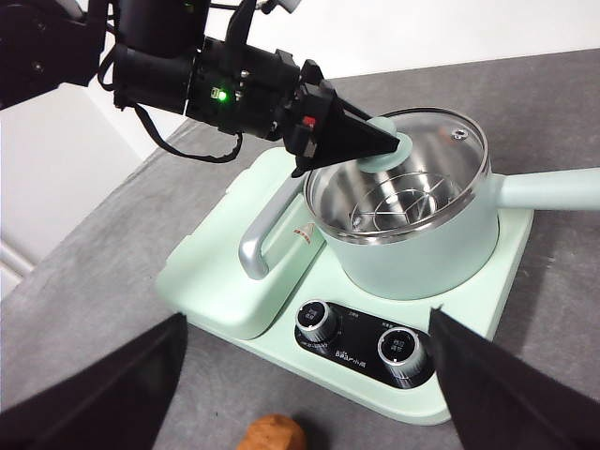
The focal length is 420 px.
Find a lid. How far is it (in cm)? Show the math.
Position in the image: (361, 206)
Edges: (330, 234), (474, 122)
Apparent size = sqrt((474 - 330)**2 + (234 - 122)**2) = 182 px
Real size ~ 15.2 cm
Depth = focal length * real size / apparent size = 420 * 15.2 / 182 = 35.1 cm
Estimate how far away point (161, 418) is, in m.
0.106
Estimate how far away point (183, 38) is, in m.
0.278
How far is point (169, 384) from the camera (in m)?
0.109
